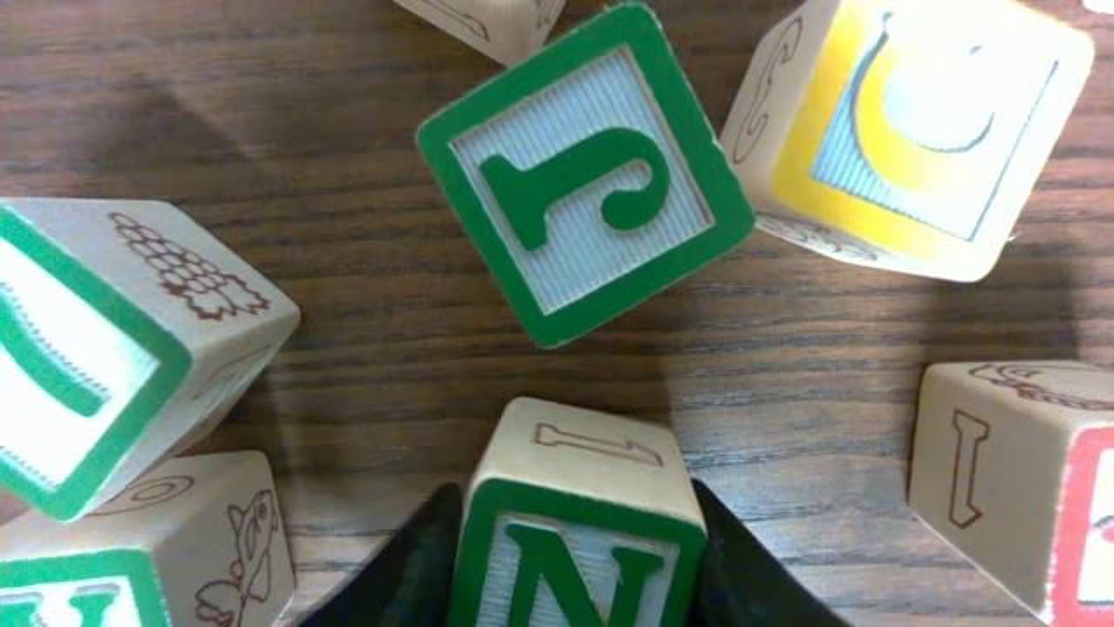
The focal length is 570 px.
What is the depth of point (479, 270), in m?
0.097
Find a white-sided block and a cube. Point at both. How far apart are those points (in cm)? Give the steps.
White-sided block: at (171, 558), depth ≈ 7.5 cm
Cube: at (578, 159), depth ≈ 6.4 cm
Gap across the image ≈ 7.4 cm
Depth gap = 7.5 - 6.4 = 1.1 cm
Straight-line distance = sqrt(gap across the image^2 + depth gap^2) = sqrt(7.4^2 + 1.1^2) = 7.5 cm
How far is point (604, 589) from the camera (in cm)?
7.1
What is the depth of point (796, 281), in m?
0.098
